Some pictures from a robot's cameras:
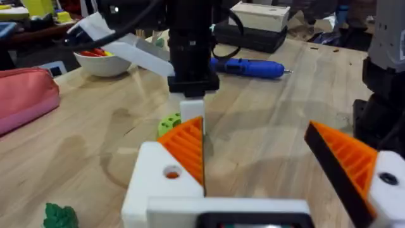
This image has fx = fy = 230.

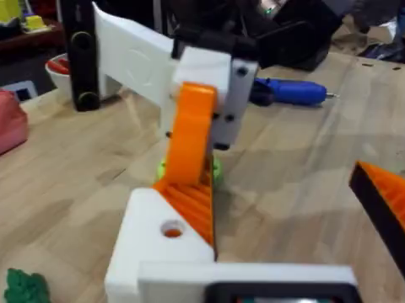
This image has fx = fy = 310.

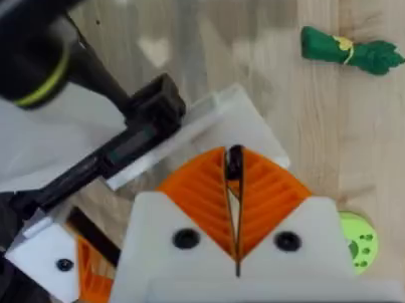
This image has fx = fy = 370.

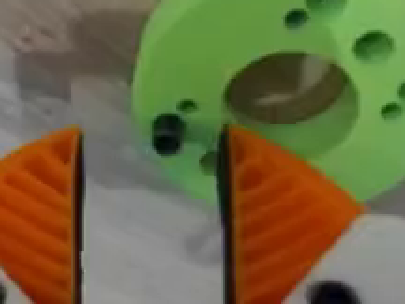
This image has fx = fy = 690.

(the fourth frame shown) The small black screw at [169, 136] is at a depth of 0.203 m.
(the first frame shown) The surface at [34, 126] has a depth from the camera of 0.445 m.
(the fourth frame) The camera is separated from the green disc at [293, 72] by 0.210 m.
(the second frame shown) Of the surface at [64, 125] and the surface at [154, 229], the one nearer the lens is the surface at [154, 229].
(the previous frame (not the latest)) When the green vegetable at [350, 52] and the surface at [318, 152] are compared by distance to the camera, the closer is the green vegetable at [350, 52].
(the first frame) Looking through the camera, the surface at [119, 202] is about 0.318 m away.
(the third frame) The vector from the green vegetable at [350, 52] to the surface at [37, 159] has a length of 0.299 m.
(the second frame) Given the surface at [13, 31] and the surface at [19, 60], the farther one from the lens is the surface at [19, 60].
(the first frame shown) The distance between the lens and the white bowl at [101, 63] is 0.555 m.
